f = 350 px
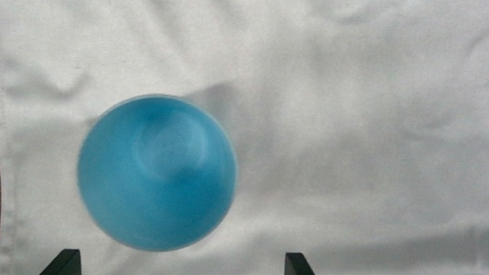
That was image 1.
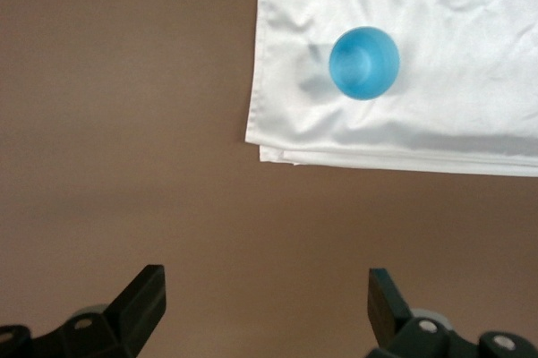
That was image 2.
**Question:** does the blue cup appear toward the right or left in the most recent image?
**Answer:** Right.

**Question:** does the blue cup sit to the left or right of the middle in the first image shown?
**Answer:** Left.

